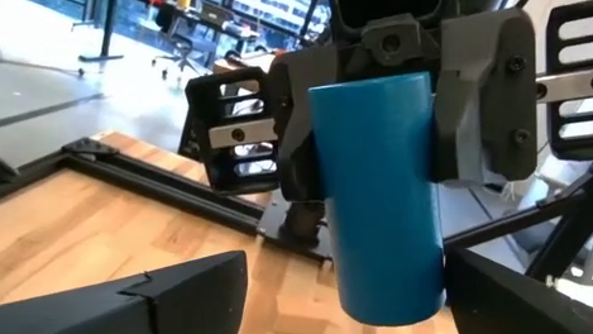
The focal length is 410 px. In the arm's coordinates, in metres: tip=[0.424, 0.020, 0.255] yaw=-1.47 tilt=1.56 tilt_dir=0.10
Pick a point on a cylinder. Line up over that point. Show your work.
Cylinder: at (378, 205)
Where the gripper would land: (344, 268)
Gap right in the picture: about -0.001 m
Gap up in the picture: about -0.007 m (measured parallel to the ground, though from here the point appears above the landing spot)
Picture right, in the arm's axes = (cos(yaw), sin(yaw)) = (cos(-1.47), sin(-1.47)) = (0.101, -0.995)
Picture up, in the arm's axes = (-sin(yaw), cos(yaw)) = (0.995, 0.101)
Move = gap right * picture right + gap up * picture up = -0.001 * (0.101, -0.995) + (-0.007) * (0.995, 0.101) = (-0.007, 0.000) m
Goal = tip + move = (0.424, 0.020) + (-0.007, 0.000) = (0.417, 0.020) m
Length of the move = sqrt((-0.007)^2 + 0.000^2) = 0.007 m
Lined up to begin with (within 0.02 m)? 0.007 < 0.02, so yes
